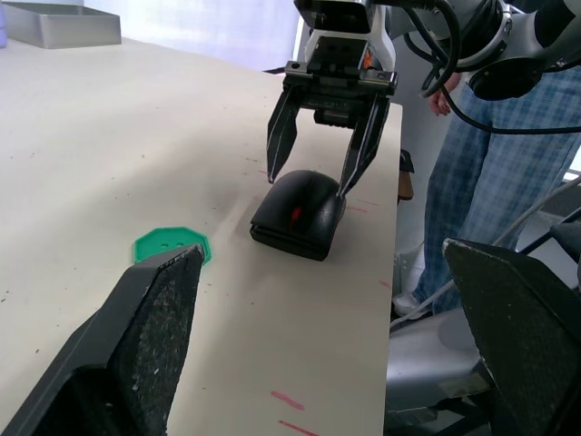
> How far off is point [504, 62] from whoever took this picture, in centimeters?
Approximately 31.9 centimeters
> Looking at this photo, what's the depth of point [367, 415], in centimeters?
Approximately 16.0 centimeters
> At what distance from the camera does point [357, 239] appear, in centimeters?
Approximately 28.2 centimeters
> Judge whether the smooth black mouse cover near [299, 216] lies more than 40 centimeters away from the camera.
No
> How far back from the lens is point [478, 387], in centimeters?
Approximately 35.1 centimeters
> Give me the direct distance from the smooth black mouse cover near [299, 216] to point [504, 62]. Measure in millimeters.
Approximately 241 millimeters
